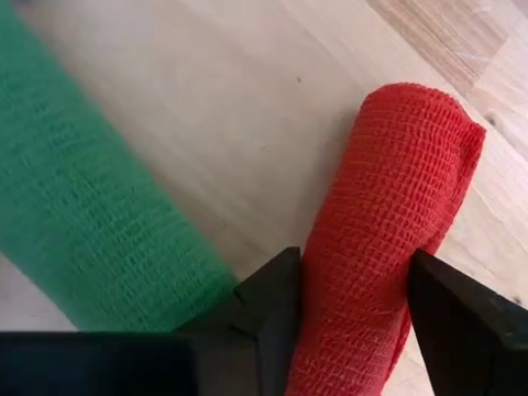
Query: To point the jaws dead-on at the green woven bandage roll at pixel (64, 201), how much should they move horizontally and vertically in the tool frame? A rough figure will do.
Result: Getting the TCP in line with the green woven bandage roll takes 6 cm left and 3 cm up.
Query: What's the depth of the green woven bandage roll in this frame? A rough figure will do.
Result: The camera is separated from the green woven bandage roll by 8 cm.
